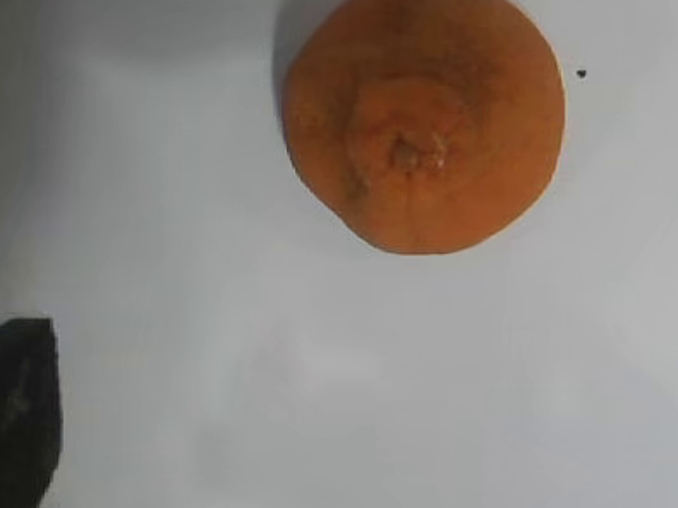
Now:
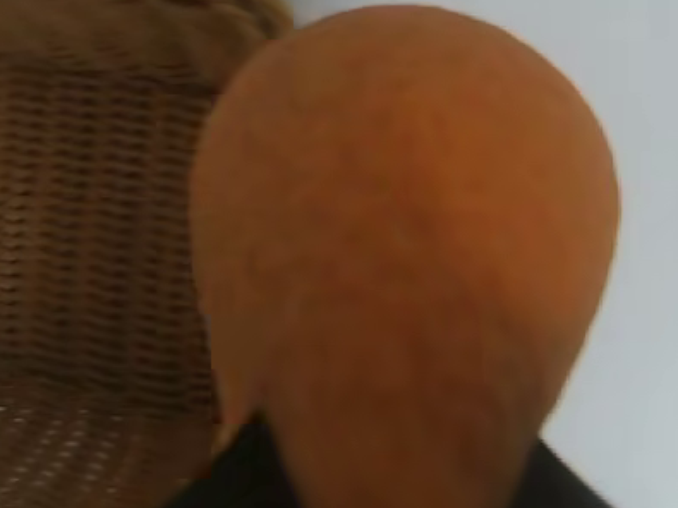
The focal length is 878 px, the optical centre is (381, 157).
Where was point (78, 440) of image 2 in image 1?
out of view
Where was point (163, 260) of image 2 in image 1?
out of view
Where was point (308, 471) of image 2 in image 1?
on the gripper
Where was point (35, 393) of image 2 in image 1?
out of view
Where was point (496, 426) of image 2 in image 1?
on the gripper
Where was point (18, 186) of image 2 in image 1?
out of view
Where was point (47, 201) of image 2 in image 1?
out of view
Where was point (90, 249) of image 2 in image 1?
out of view
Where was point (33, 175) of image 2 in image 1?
out of view
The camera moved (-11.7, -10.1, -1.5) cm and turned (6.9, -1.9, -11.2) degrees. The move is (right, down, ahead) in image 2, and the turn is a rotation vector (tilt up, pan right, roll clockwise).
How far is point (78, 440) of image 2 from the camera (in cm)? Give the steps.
Match in image 1: out of view, so can't triangulate
Depth ≈ 30.3 cm
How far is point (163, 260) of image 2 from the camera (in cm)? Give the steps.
Match in image 1: out of view, so can't triangulate
Depth ≈ 31.9 cm
